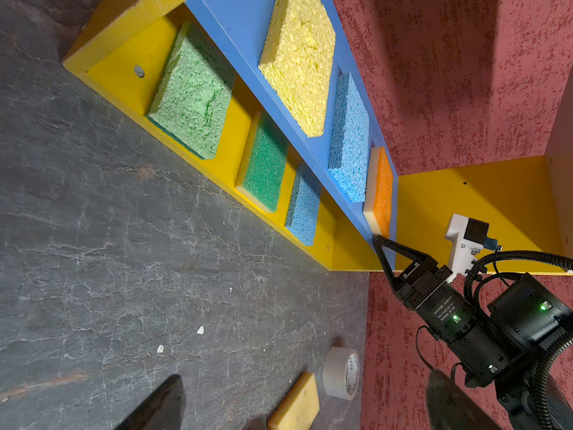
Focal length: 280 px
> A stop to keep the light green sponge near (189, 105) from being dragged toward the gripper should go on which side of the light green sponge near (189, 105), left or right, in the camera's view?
right
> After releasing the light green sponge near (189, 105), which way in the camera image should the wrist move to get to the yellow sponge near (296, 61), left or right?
right
